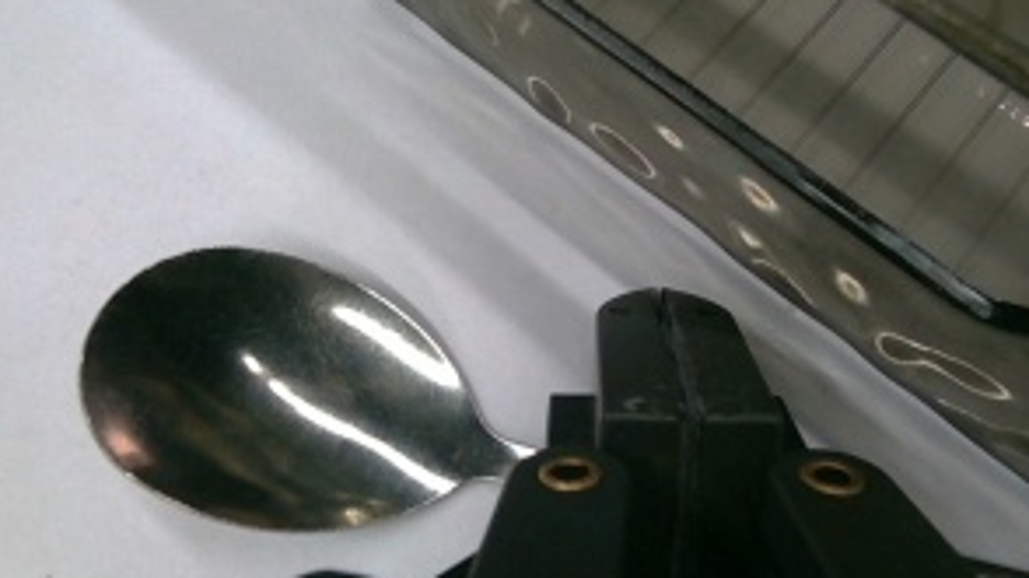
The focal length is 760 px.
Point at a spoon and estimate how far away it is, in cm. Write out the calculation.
Pixel: (278, 404)
Edge pixels: (95, 318), (469, 478)
Size in pixels = sqrt((469 - 95)^2 + (478 - 318)^2) = 407 px
Real size ≈ 5.4 cm
Distance = focal length * real size / size in pixels = 760 * 5.4 / 407 = 10.1 cm
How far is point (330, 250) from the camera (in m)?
0.117
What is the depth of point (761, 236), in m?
0.104
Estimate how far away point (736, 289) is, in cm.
11.6
